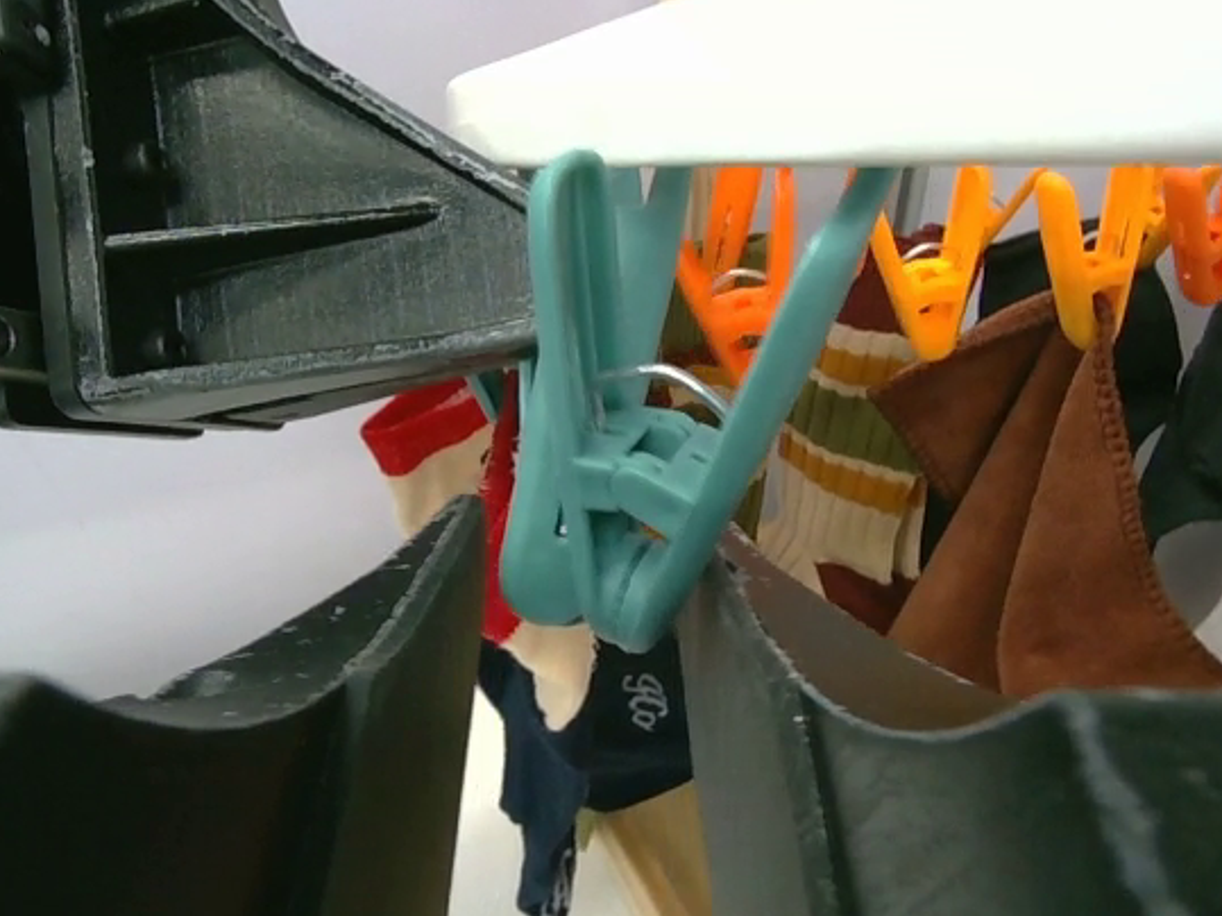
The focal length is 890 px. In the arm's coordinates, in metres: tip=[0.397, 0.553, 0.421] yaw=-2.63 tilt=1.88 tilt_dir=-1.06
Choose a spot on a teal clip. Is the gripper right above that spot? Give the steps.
Teal clip: at (615, 470)
Spot straight below the gripper: (580, 513)
Error right in the picture ≈ 0.004 m
Error up in the picture ≈ -0.025 m (as if seen from straight overhead; perspective puts the point's pixel above the landing spot)
Picture right, in the arm's axes = (cos(yaw), sin(yaw)) = (cos(-2.63), sin(-2.63)) = (-0.872, -0.490)
Picture up, in the arm's axes = (-sin(yaw), cos(yaw)) = (0.490, -0.872)
Move = error right × picture right + error up × picture up = 0.004 × (-0.872, -0.490) + (-0.025) × (0.490, -0.872) = (-0.016, 0.020) m
New position = tip + move = (0.397, 0.553) + (-0.016, 0.020) = (0.381, 0.573) m
Distance to move = √((-0.016)² + 0.020²) = 0.026 m
Lined up (within 0.02 m)? 0.026 ≥ 0.02, so no
